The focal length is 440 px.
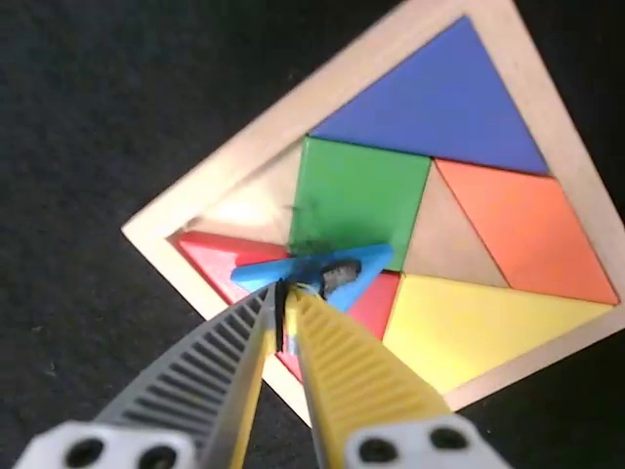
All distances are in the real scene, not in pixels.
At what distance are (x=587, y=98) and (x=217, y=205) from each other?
10.3cm

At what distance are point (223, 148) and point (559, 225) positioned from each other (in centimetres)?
9.6

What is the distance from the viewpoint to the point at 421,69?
0.360 feet

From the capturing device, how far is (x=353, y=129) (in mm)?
116

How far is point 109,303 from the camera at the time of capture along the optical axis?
0.151 metres

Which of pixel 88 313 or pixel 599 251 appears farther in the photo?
pixel 88 313

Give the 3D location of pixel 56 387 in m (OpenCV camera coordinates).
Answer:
(-0.092, 0.059, 0.166)

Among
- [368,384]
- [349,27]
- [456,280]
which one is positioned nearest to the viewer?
[368,384]

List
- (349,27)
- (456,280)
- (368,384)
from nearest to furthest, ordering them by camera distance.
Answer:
(368,384) → (349,27) → (456,280)

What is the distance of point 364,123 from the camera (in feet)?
0.379

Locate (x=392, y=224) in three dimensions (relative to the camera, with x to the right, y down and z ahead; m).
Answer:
(0.026, -0.001, 0.127)

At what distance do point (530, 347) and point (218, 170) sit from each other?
0.369ft

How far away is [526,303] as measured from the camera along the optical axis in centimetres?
13.6

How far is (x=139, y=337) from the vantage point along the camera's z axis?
156mm

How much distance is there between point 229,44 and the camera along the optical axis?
4.57 inches

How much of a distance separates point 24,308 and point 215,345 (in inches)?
3.71

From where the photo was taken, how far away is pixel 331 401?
0.281 feet

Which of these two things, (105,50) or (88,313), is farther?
(88,313)

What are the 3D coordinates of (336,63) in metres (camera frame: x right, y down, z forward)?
(0.009, -0.041, 0.110)

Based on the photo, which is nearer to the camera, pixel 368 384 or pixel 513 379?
pixel 368 384

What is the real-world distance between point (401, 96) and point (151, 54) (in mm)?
66

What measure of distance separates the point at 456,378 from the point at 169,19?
0.456 ft

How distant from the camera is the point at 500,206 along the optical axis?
123mm
